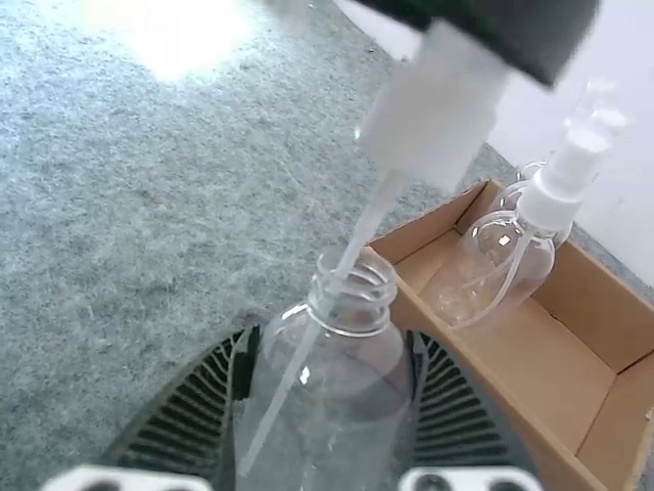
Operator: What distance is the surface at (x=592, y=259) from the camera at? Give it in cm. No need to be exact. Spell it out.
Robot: Thirty-four centimetres.
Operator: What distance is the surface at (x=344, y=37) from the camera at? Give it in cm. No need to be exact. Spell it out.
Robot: Sixty-six centimetres.
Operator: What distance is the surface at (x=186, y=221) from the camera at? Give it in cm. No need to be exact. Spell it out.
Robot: Thirty-one centimetres.
